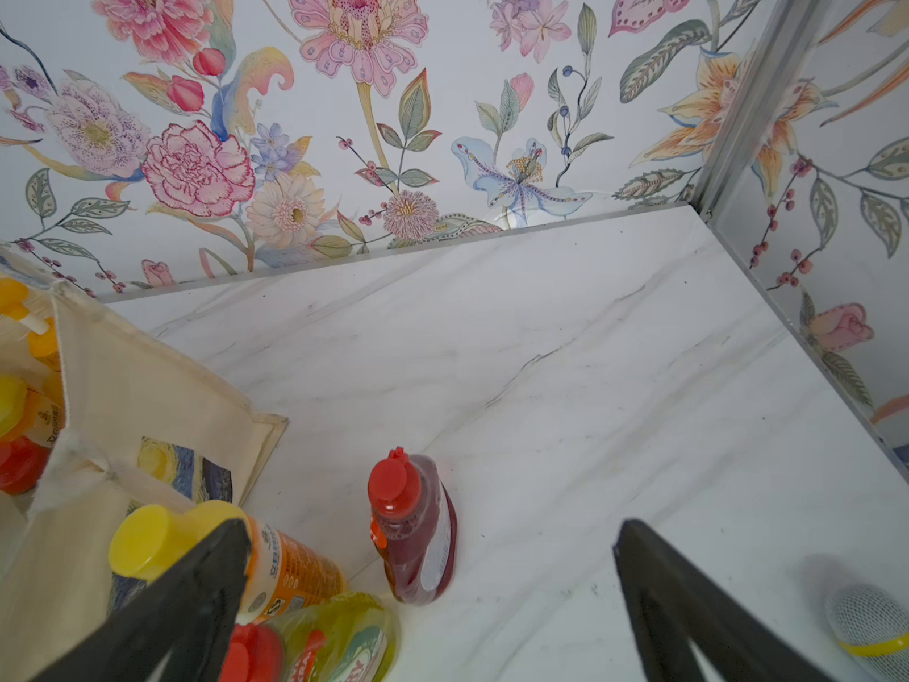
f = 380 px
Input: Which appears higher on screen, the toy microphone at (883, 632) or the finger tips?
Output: the finger tips
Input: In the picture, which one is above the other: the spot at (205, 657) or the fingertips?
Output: the fingertips
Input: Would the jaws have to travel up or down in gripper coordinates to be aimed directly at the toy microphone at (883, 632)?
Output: down
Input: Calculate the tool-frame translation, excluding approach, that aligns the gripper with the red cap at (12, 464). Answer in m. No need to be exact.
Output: left by 0.28 metres and down by 0.10 metres
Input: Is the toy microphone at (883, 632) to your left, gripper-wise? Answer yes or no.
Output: no
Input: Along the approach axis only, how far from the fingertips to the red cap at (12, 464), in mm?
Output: 124 millimetres
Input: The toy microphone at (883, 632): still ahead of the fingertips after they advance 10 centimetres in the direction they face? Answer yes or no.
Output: no
